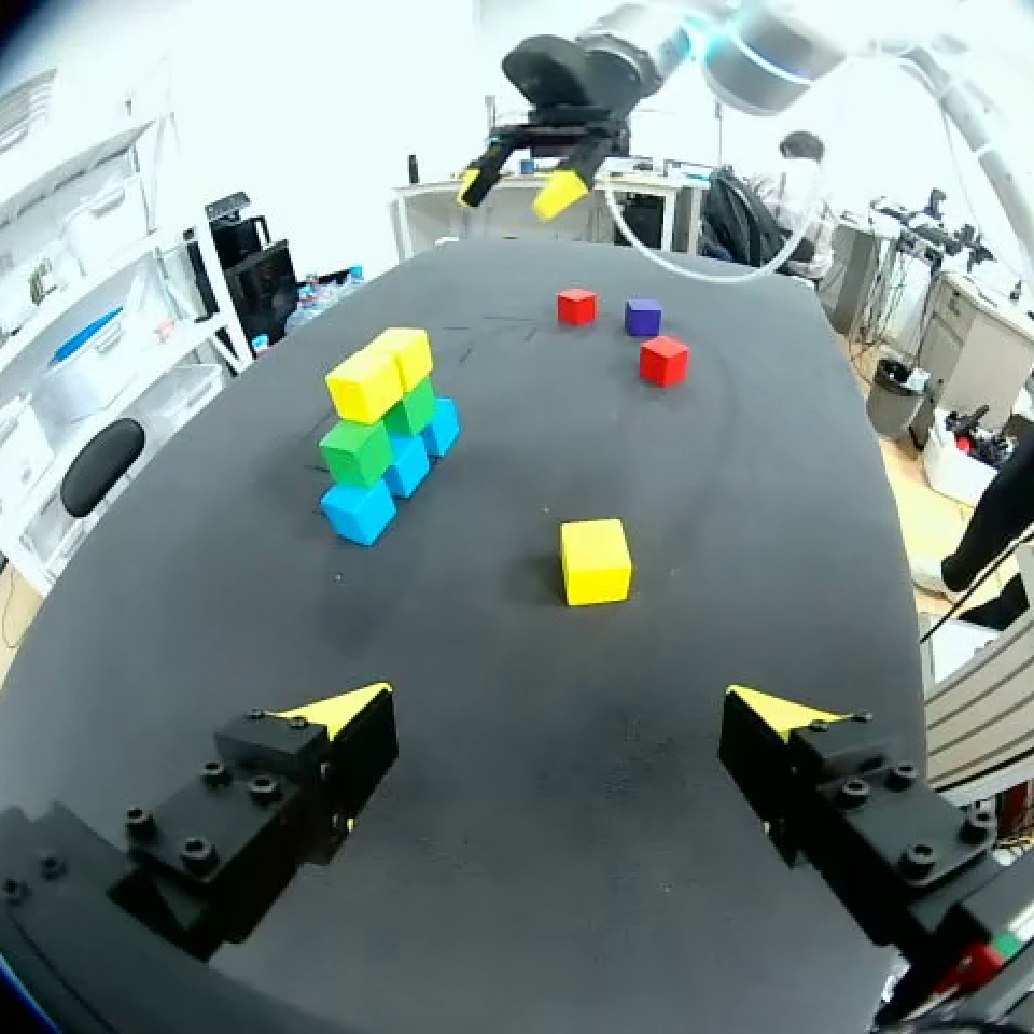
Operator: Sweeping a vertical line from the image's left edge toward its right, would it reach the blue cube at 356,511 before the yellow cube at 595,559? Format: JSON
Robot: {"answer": "yes"}
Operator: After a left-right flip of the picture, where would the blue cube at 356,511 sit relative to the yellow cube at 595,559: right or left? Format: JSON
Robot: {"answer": "right"}
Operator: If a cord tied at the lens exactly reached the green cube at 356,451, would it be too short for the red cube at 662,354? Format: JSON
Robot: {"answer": "yes"}
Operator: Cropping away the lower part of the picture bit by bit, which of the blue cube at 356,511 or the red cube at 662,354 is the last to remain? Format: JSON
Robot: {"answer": "the red cube"}
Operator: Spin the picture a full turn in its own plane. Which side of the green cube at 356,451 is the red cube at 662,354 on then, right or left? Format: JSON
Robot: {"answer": "right"}
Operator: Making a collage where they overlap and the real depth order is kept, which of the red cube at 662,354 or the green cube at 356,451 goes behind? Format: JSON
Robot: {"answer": "the red cube"}
